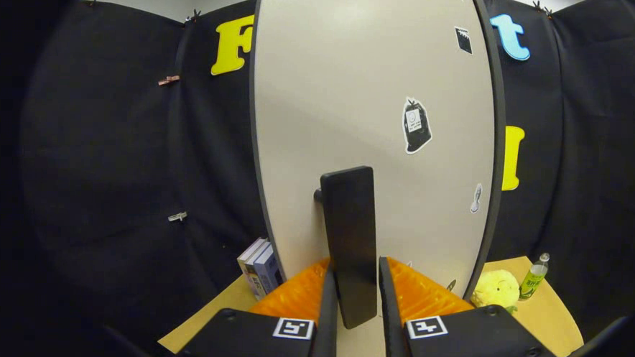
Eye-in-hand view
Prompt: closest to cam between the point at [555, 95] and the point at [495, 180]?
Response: the point at [495, 180]

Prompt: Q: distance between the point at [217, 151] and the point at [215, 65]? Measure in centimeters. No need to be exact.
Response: 41 centimeters

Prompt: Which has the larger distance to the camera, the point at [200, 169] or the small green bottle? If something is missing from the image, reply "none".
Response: the point at [200, 169]

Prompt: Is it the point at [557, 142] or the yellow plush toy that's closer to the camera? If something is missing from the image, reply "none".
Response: the yellow plush toy

